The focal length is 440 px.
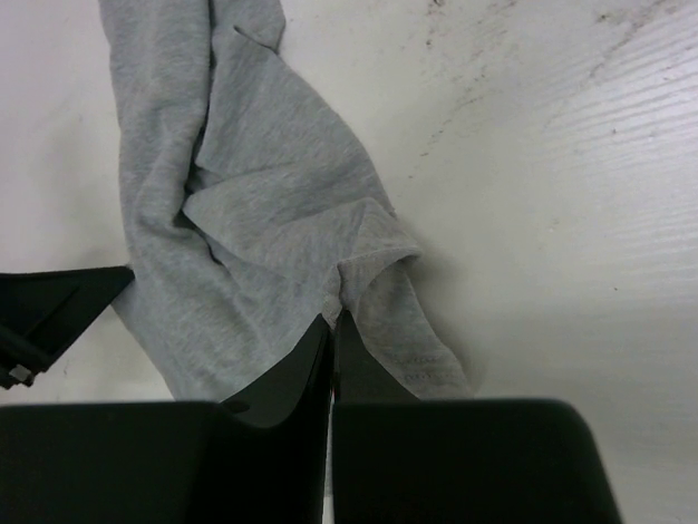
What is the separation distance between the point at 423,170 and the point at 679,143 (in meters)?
0.10

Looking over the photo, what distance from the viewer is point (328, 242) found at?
0.722 feet

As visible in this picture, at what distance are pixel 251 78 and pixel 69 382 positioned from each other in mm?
372

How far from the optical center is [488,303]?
189 millimetres

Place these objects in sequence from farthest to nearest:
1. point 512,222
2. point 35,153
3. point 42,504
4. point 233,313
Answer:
point 35,153 → point 233,313 → point 512,222 → point 42,504

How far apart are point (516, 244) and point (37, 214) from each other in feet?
1.57

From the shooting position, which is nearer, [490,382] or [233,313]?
[490,382]

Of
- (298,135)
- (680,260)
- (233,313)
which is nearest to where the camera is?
(680,260)

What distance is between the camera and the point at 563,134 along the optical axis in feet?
0.55

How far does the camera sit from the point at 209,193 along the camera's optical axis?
0.26 meters

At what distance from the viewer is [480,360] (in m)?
0.19

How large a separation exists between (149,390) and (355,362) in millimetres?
309

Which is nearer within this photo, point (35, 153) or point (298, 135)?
point (298, 135)

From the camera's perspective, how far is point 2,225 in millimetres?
511

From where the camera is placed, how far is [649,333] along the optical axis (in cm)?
15.6

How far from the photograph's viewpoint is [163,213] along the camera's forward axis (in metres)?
0.28

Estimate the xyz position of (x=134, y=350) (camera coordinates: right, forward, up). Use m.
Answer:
(-0.177, 0.360, -0.073)

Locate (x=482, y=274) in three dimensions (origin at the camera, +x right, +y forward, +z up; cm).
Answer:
(5.8, 18.9, -0.6)

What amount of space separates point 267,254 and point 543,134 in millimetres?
146

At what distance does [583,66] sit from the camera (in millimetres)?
162

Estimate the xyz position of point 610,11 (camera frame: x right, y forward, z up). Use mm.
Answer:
(94, 156, 90)

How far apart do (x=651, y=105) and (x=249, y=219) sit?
188 millimetres
